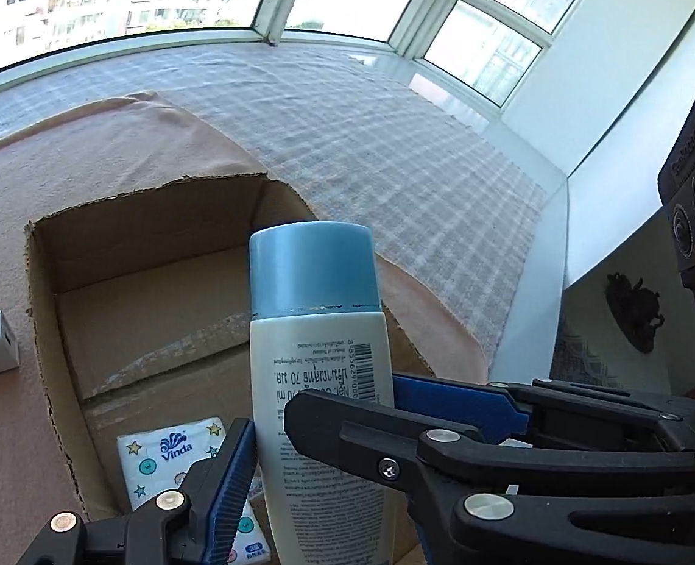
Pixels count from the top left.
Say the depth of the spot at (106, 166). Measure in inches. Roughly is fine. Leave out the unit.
11
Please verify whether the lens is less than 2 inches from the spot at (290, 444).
No
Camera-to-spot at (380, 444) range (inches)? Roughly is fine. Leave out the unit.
3
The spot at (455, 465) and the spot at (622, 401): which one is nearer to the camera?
spot at (455, 465)
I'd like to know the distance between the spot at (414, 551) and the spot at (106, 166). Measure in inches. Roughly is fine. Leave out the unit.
15
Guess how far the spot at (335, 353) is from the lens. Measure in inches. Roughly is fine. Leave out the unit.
4
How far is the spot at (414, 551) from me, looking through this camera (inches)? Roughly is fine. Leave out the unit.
7
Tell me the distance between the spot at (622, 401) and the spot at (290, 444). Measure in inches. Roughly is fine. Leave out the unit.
4
